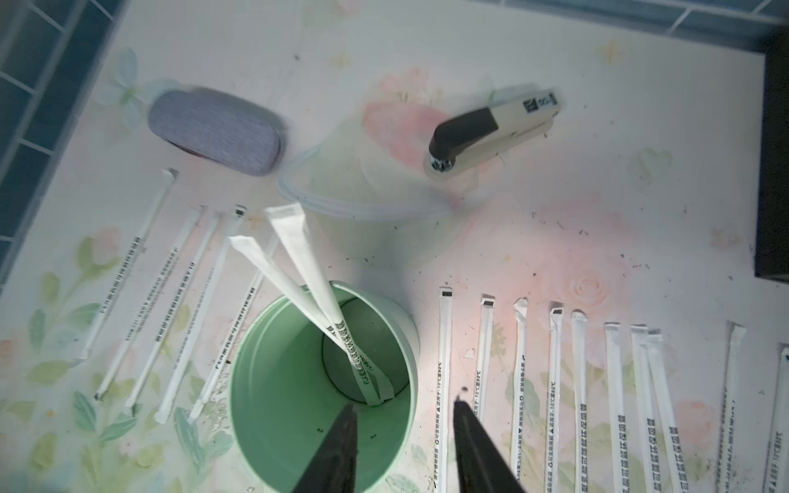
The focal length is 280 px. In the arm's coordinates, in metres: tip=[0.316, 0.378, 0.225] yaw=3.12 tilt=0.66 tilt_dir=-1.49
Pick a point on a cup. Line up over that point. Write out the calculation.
Cup: at (264, 385)
Spot straight below the gripper: (408, 378)
Error right in the picture ~ -0.097 m
Error up in the picture ~ -0.012 m
Picture right, in the arm's axes = (cos(yaw), sin(yaw)) = (cos(3.12), sin(3.12)) = (-1.000, 0.022)
Picture up, in the arm's axes = (-sin(yaw), cos(yaw)) = (-0.022, -1.000)
Move = error right * picture right + error up * picture up = -0.097 * (-1.000, 0.022) + (-0.012) * (-0.022, -1.000) = (0.097, 0.010) m
New position = tip + move = (0.316, 0.378) + (0.097, 0.010) = (0.413, 0.388) m
Distance to move = sqrt(0.097**2 + 0.010**2) = 0.098 m
Lined up before moving (within 0.02 m)? 0.098 >= 0.02, so no
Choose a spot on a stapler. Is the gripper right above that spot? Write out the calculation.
Stapler: at (492, 128)
Spot straight below the gripper: (408, 378)
Error right in the picture ~ 0.080 m
Error up in the picture ~ 0.203 m
Picture right, in the arm's axes = (cos(yaw), sin(yaw)) = (cos(3.12), sin(3.12)) = (-1.000, 0.022)
Picture up, in the arm's axes = (-sin(yaw), cos(yaw)) = (-0.022, -1.000)
Move = error right * picture right + error up * picture up = 0.080 * (-1.000, 0.022) + 0.203 * (-0.022, -1.000) = (-0.084, -0.201) m
New position = tip + move = (0.316, 0.378) + (-0.084, -0.201) = (0.232, 0.177) m
Distance to move = sqrt((-0.084)**2 + (-0.201)**2) = 0.218 m
Lined up (within 0.02 m)? 0.218 >= 0.02, so no
